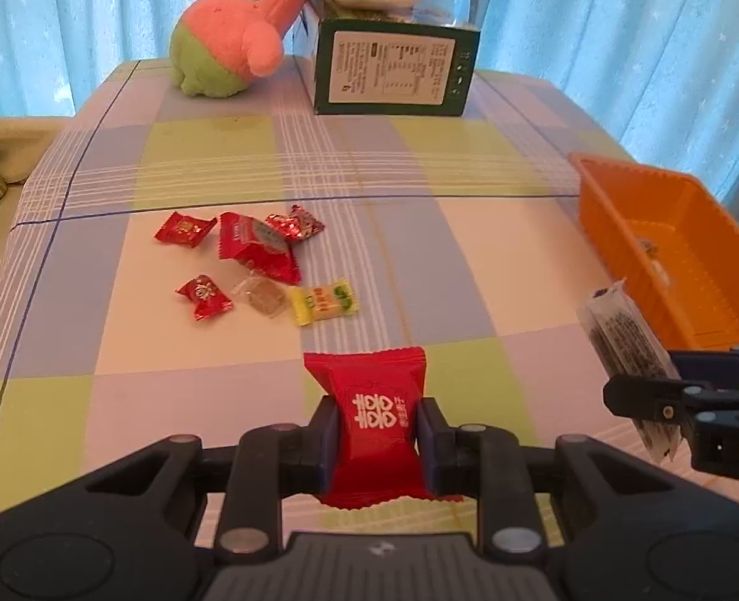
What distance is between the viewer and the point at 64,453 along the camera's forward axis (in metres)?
0.24

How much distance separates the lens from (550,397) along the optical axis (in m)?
0.32

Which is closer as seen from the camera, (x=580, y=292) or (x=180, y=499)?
(x=180, y=499)

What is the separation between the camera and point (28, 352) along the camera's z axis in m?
0.28

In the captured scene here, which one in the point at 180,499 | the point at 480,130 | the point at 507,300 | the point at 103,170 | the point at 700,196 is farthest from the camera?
the point at 480,130

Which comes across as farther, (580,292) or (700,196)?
(700,196)

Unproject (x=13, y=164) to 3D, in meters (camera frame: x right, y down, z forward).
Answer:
(-0.875, -0.328, 0.862)

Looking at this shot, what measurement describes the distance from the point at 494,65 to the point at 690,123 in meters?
0.49

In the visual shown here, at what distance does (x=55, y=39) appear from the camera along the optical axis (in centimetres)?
80.8

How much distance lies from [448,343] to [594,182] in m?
0.23

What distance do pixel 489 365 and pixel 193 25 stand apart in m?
0.53

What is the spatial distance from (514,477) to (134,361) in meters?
0.28

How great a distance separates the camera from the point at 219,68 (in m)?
0.51

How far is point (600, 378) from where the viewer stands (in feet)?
1.09

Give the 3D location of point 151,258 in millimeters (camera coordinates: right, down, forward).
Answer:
(-180, -35, 356)

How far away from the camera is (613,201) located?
0.47 meters

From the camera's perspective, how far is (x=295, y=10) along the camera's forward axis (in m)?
0.55

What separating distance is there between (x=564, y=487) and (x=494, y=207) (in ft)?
1.35

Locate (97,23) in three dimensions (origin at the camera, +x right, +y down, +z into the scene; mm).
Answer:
(-606, -607, 768)

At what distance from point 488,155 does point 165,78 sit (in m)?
0.48

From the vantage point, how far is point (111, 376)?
280 millimetres

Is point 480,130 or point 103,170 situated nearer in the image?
point 103,170

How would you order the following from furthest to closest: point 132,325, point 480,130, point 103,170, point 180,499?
1. point 480,130
2. point 103,170
3. point 132,325
4. point 180,499
